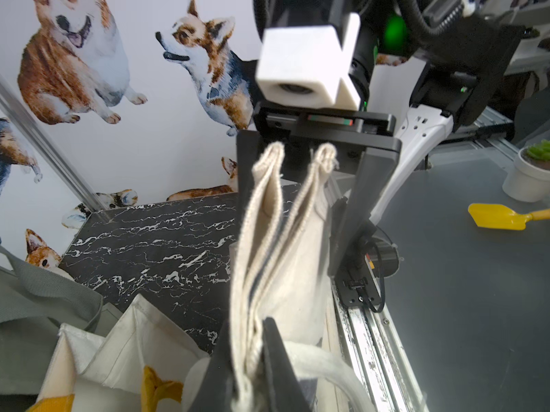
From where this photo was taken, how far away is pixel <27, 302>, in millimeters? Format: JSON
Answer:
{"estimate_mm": 235}
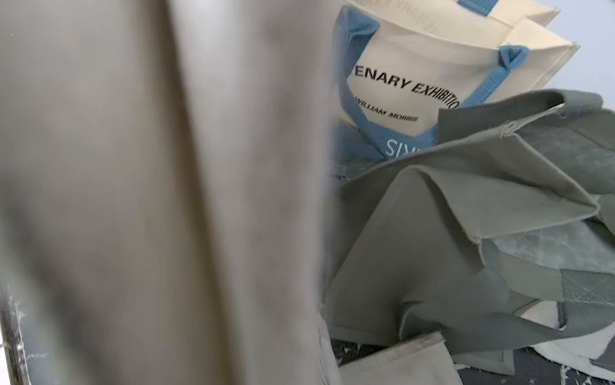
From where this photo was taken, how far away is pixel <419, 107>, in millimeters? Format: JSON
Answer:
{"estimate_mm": 431}
